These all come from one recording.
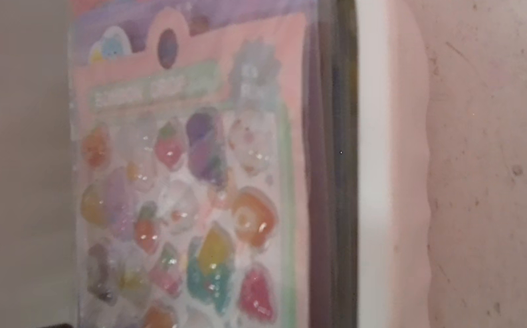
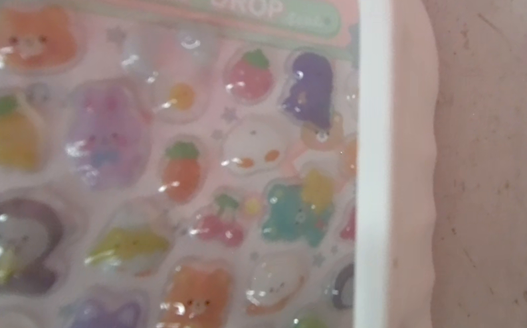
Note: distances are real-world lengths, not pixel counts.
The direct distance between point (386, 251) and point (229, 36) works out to two inches.
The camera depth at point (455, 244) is five inches.
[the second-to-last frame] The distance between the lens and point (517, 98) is four inches.
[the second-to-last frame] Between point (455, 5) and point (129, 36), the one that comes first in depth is point (455, 5).
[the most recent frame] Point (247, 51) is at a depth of four inches.
